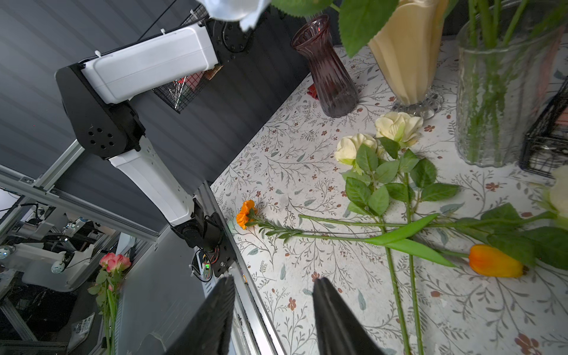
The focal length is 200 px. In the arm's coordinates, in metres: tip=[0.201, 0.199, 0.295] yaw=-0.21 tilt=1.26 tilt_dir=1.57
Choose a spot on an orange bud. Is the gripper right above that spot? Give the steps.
Orange bud: pixel (490, 261)
Where the gripper would land: (390, 340)
Gap right in the image ≈ 0.138 m
Gap up in the image ≈ 0.062 m
Image right, in the arm's axes = (cos(yaw), sin(yaw)) = (cos(-0.21), sin(-0.21)) = (0.978, -0.208)
Image up, in the arm's axes = (-sin(yaw), cos(yaw)) = (0.208, 0.978)
Move = gap right * image right + gap up * image up = 0.138 * (0.978, -0.208) + 0.062 * (0.208, 0.978) = (0.148, 0.032) m
Target = tip + move = (0.201, 0.199) + (0.148, 0.032) = (0.349, 0.231) m
Distance to move = sqrt(0.148^2 + 0.032^2) = 0.151 m
Lined up (within 0.02 m)? 0.151 >= 0.02, so no
